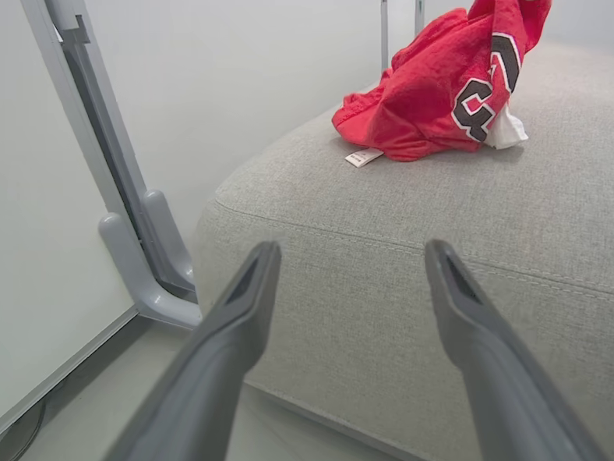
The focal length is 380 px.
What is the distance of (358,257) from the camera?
11.77 inches

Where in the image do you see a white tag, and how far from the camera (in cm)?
(362, 157), 36.3 cm

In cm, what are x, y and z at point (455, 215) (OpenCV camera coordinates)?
(11.5, -1.1, 28.0)

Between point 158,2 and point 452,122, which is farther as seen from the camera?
point 158,2

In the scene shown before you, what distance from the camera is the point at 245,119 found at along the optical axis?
0.82m

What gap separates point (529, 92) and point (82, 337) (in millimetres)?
717

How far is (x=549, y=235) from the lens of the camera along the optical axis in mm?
244

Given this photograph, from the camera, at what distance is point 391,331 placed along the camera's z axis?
0.958 feet

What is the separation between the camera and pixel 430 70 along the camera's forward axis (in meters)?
0.32

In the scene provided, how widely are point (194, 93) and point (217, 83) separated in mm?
59

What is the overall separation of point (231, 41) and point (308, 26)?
0.30 metres

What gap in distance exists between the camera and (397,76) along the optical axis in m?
0.33

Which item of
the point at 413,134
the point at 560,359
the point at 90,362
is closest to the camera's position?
the point at 560,359

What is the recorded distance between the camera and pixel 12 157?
1.597 feet

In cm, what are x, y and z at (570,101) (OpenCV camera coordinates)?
(31.7, -15.7, 41.1)

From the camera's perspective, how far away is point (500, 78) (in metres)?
0.29

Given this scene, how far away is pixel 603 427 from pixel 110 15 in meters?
0.71

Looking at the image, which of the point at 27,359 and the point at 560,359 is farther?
the point at 27,359
